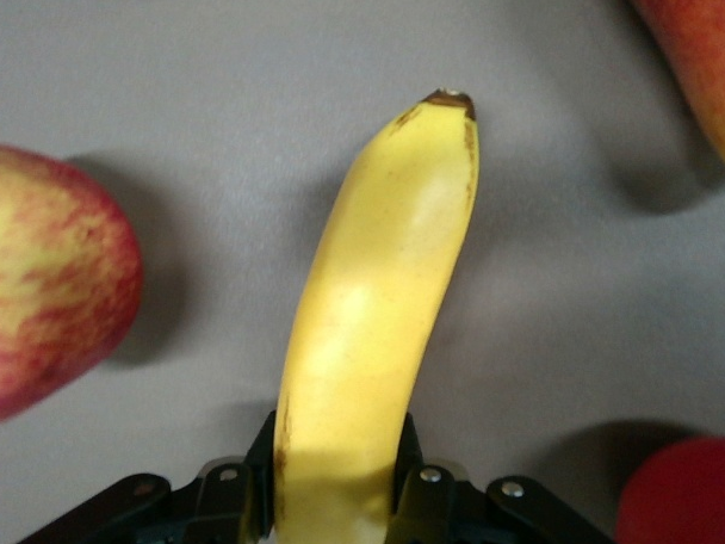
Which is the far one, the point at (707, 55) or the point at (668, 341)?
the point at (668, 341)
The point at (276, 204) closer than 7 cm to the lens?
nope
What's the distance to the point at (698, 247) from the camera position? Round it.
14 cm
Work out how far the point at (698, 247) is from the point at (707, 55). Round it.
6 cm
how far is it the point at (446, 251) to the point at (276, 204)
Round it.
6 cm
